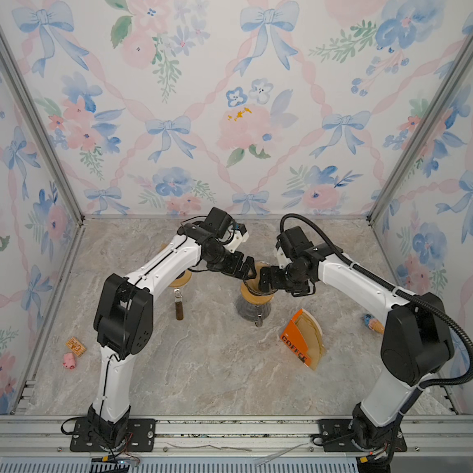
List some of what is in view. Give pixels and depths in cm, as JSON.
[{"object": "orange coffee filter pack", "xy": [304, 337], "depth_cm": 86.5}, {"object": "aluminium base rail", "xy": [262, 442], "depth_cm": 75.3}]
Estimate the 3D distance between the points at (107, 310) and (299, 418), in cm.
58.4
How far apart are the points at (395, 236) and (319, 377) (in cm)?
63.5
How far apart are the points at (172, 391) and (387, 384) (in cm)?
51.5
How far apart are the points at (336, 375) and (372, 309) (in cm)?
40.3
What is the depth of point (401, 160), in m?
1.07
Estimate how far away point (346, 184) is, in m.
1.18
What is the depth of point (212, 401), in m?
0.81
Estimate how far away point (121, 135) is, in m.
1.02
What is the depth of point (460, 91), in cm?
86.4
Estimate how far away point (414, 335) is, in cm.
47.9
